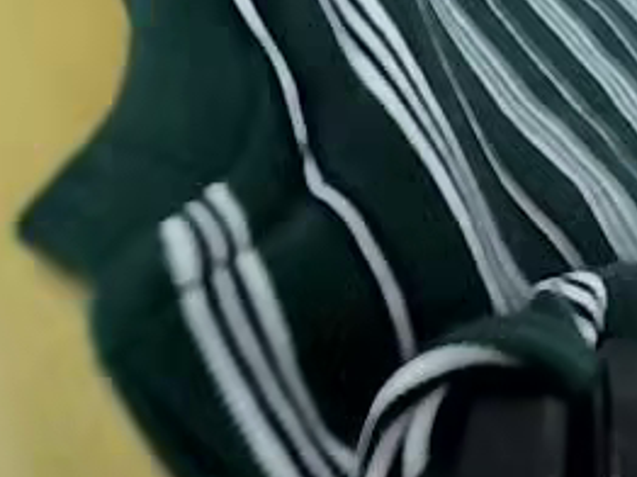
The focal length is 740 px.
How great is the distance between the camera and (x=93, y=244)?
0.433ft

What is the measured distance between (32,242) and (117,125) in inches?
1.01

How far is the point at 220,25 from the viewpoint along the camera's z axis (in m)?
0.165

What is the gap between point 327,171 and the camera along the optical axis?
0.147m

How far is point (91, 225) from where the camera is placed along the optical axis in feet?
0.441

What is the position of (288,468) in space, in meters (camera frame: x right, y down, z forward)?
(-0.004, 0.034, 0.111)

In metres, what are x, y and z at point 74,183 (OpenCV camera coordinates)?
(-0.040, -0.009, 0.142)

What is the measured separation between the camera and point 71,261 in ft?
0.432

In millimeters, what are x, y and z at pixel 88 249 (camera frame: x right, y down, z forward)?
(-35, 2, 132)

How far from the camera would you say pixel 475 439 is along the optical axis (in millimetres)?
66

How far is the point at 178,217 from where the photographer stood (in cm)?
13.3

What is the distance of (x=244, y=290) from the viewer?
0.416ft

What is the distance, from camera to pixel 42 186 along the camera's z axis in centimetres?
14.4

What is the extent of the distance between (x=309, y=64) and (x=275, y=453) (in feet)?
0.281
